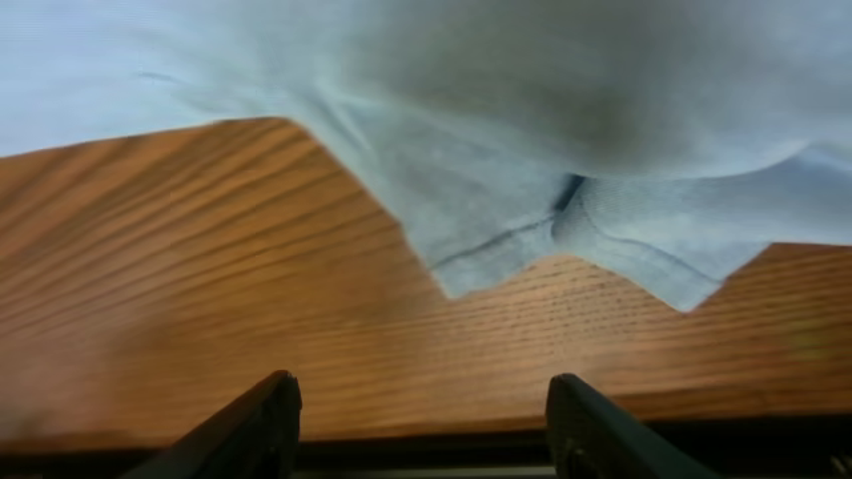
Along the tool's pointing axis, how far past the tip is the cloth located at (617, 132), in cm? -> 6 cm.
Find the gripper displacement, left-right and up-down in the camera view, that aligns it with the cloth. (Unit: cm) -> 6 cm right / 5 cm up.
